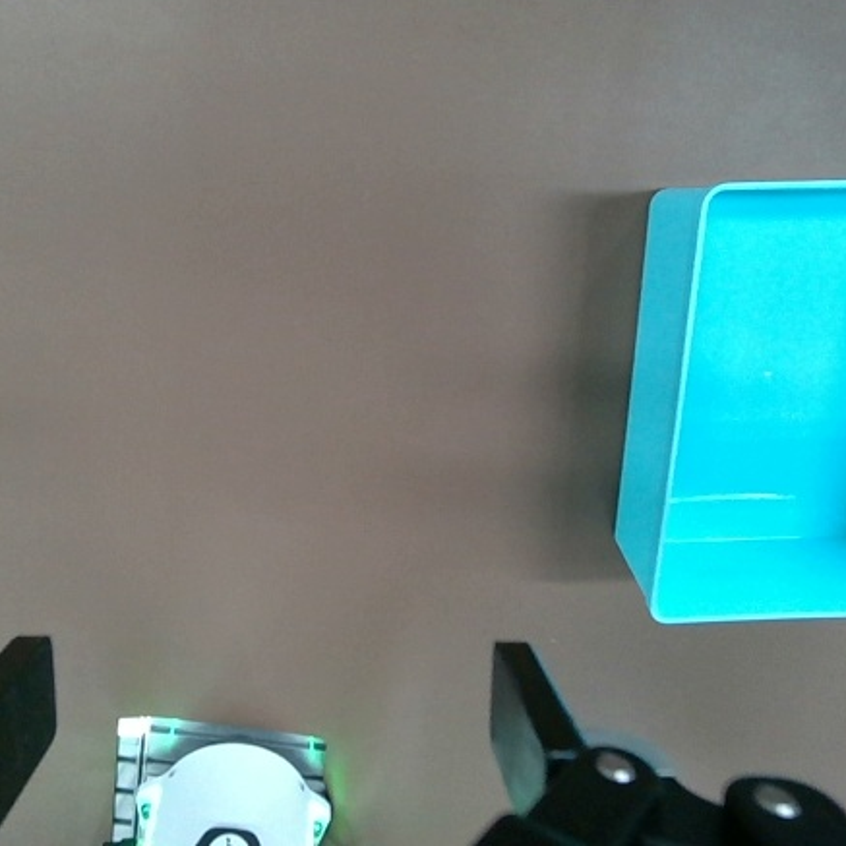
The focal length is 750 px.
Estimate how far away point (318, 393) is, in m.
0.609
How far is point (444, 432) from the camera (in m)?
0.620
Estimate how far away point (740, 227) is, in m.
0.569
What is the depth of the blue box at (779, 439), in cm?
56.4
